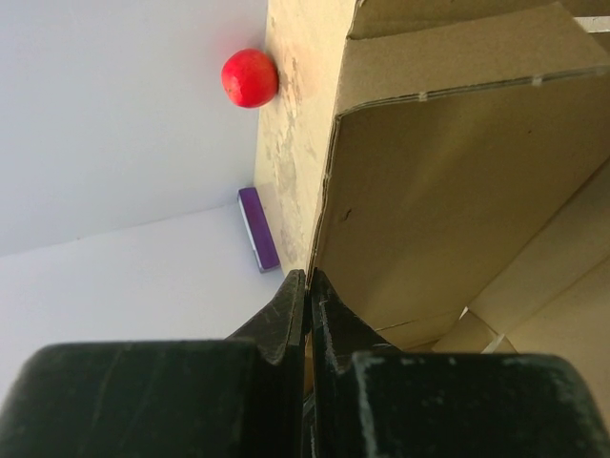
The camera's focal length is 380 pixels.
Q1. Please determine how far apart the spot at (513,207) and the spot at (213,69) are. Measure in millimeters. Say it as you would aloud.
A1. Five hundred six millimetres.

Q2. What's the depth to the spot at (547,247) (millimeters)? Say it as you would aloud.
A2. One hundred ninety-nine millimetres.

Q3. Which sits closer to the camera, the spot at (204,278) or the spot at (158,108), in this frame?
A3. The spot at (158,108).

Q4. Is the spot at (118,266) more remote from the camera than the spot at (432,61)? Answer yes or no.
A4. Yes.

Q5. Is the spot at (213,69) in front of the spot at (513,207), as seen from the camera? Answer yes or no.
A5. No.

